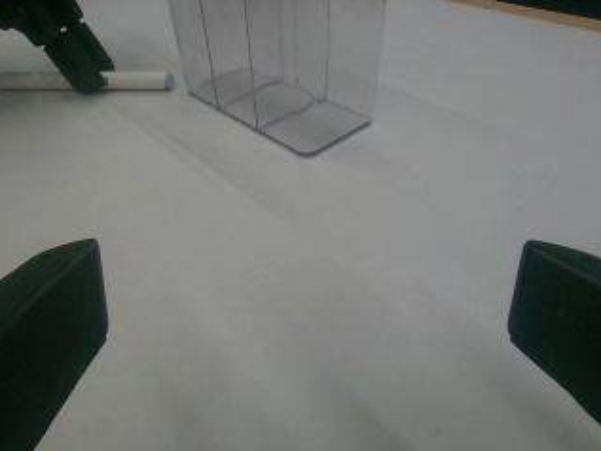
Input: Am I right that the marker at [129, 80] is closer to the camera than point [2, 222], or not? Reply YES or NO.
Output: NO
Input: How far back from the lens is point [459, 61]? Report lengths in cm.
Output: 32.4 cm
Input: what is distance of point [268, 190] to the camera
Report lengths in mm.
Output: 208 mm
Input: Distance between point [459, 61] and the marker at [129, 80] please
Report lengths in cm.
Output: 24.8 cm
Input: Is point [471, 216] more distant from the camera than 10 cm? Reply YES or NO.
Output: YES
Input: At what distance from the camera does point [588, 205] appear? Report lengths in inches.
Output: 7.9 in
